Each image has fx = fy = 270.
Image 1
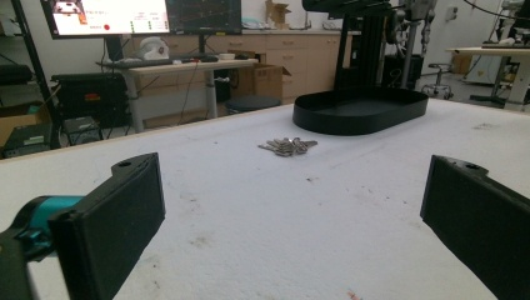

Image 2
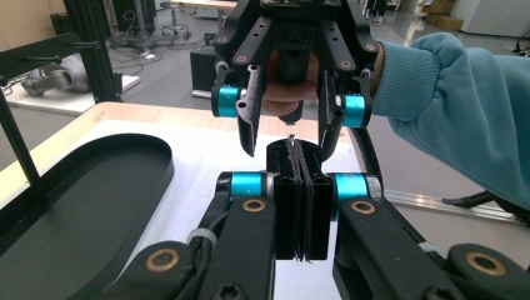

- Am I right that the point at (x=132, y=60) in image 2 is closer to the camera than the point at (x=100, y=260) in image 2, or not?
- nope
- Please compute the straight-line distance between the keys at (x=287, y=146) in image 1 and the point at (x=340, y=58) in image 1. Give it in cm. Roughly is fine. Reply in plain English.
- Approximately 26 centimeters.
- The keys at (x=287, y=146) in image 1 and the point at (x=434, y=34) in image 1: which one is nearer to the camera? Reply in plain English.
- That would be the keys at (x=287, y=146) in image 1.
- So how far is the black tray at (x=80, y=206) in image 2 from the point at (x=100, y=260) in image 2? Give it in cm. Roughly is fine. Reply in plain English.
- Approximately 10 centimeters.
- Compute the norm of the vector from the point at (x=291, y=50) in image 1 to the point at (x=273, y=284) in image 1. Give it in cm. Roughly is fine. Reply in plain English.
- Straight line: 312 centimeters.
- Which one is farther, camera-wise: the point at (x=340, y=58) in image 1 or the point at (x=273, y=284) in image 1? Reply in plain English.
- The point at (x=340, y=58) in image 1 is farther.
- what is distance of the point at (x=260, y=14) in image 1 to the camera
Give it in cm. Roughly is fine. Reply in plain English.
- 303 centimeters from the camera.
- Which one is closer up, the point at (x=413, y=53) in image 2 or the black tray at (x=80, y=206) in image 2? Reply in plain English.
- It looks like the point at (x=413, y=53) in image 2 is nearer.
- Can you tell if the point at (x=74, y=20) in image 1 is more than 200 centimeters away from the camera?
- nope
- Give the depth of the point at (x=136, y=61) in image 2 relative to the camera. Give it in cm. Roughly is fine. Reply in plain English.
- I'd say 276 centimeters.
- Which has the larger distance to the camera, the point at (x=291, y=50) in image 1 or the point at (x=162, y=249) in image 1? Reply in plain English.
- The point at (x=291, y=50) in image 1 is further.
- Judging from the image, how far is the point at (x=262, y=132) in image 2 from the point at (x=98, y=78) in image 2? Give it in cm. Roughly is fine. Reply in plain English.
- 127 centimeters or so.
